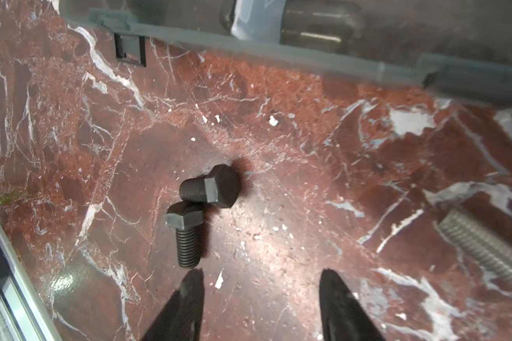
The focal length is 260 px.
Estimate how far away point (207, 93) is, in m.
0.19
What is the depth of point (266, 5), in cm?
14.1
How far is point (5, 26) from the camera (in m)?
0.30
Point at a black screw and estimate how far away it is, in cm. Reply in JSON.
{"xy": [215, 189], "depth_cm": 16.1}
